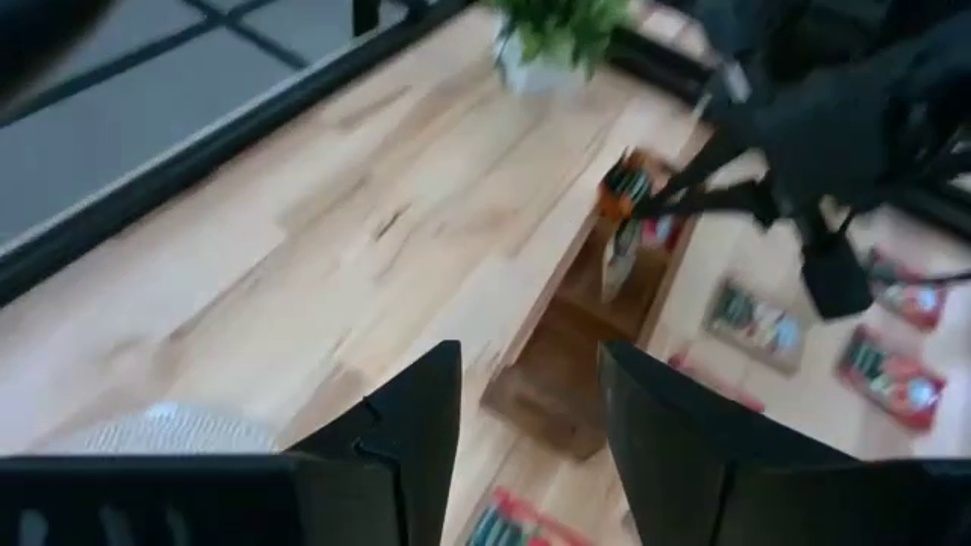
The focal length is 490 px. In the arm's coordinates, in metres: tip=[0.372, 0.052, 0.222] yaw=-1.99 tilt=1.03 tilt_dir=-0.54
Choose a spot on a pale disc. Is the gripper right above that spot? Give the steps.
Pale disc: pixel (143, 431)
Spot straight below the gripper: below the picture
Offset right in the picture ≈ -0.174 m
Offset up in the picture ≈ 0.054 m
Picture right, in the arm's axes = (cos(yaw), sin(yaw)) = (cos(-1.99), sin(-1.99)) = (-0.407, -0.913)
Picture up, in the arm's axes = (-sin(yaw), cos(yaw)) = (0.913, -0.407)
Move = offset right × picture right + offset up × picture up = -0.174 × (-0.407, -0.913) + 0.054 × (0.913, -0.407) = (0.120, 0.137) m
Target = tip + move = (0.372, 0.052) + (0.120, 0.137) = (0.492, 0.189) m
Distance to move = √(0.120² + 0.137²) = 0.182 m
Lined up (within 0.02 m)? 0.182 ≥ 0.02, so no
